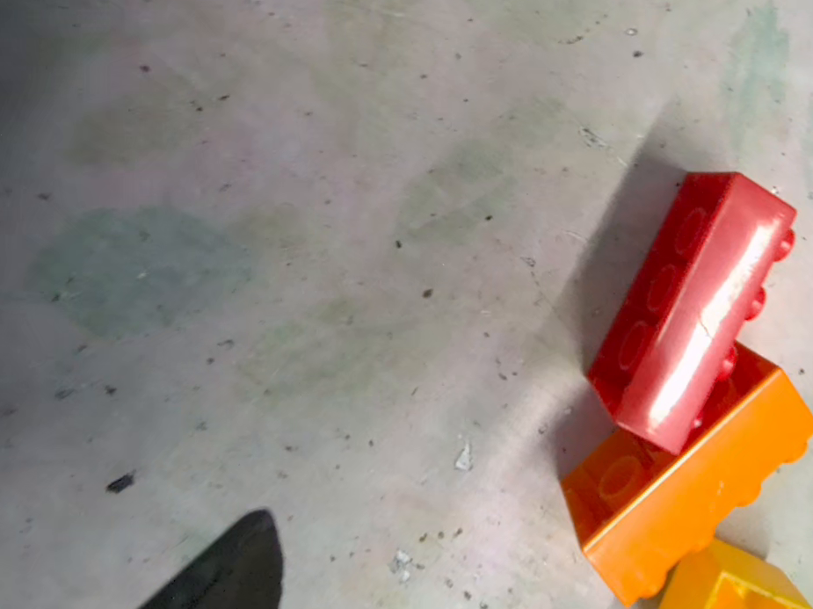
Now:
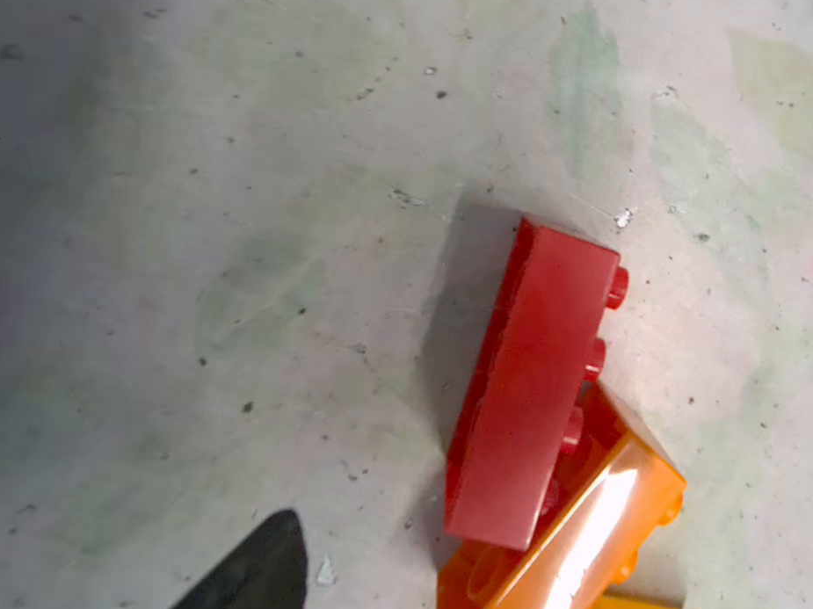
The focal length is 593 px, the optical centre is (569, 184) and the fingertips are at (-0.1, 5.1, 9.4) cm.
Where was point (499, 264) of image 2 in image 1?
[661, 212]
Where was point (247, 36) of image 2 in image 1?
out of view
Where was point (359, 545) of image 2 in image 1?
[497, 440]
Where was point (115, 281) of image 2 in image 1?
[341, 158]
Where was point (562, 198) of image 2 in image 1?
[722, 165]
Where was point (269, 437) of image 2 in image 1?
[440, 323]
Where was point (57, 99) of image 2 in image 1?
out of view
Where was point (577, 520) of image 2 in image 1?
[711, 445]
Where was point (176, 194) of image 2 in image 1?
[405, 93]
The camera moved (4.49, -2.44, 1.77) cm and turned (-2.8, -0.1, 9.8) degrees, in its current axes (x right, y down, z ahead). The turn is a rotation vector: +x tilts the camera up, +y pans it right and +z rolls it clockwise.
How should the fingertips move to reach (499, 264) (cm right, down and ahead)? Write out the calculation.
In image 1: (661, 212)
Lens distortion: small
Corrected for the turn = (661, 212) rotated by (2.8, 0.1, -9.8) degrees = (663, 167)
Shift in x = 663 - 499 = 164 px
Pixels from centre = 663 - 569 = 94 px
Depth = (focal length * move right - pixels from centre * move ahead) / shift = (593 * 4.49 - 94 * 1.77) / 164 = (2662.57 - 166.38) / 164 = 2496.19 / 164 = 15.2 cm
Right of the camera ≈ -1.8 cm
Down from the camera ≈ 1.9 cm
Offset = (right, down, depth) - fingertips = (-1.8, 1.9, 15.2) - (-0.1, 5.1, 9.4) = (-1.7, -3.2, 5.8) cm
Between the fingers? no
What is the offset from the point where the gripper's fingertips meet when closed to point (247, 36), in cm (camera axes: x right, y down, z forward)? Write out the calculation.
In image 1: out of view, so can't triangulate
Estimated depth ≈ 14.0 cm
Right of the camera ≈ -7.6 cm
Down from the camera ≈ -3.3 cm
Offset = (right, down, depth) - fingertips = (-7.6, -3.3, 14.0) - (-0.1, 5.1, 9.4) = (-7.5, -8.4, 4.6) cm
Between the fingers? no
